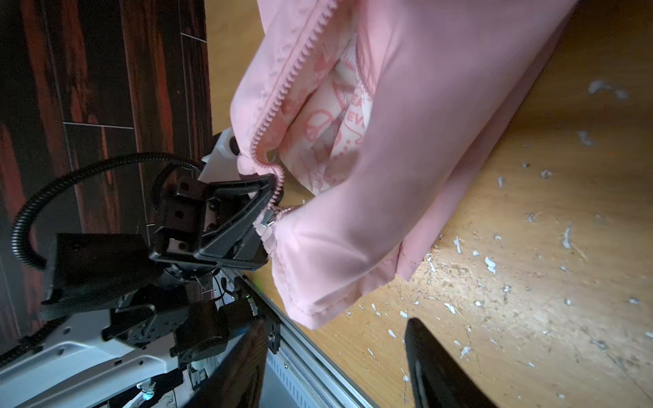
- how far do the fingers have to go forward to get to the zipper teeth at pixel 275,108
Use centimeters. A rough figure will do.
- Close to 9cm.
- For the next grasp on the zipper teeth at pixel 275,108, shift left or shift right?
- The zipper teeth at pixel 275,108? left.
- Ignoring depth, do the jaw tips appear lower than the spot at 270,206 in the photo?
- Yes.
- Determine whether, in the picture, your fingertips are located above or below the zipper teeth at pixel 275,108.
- The fingertips appear below the zipper teeth at pixel 275,108 in the picture.
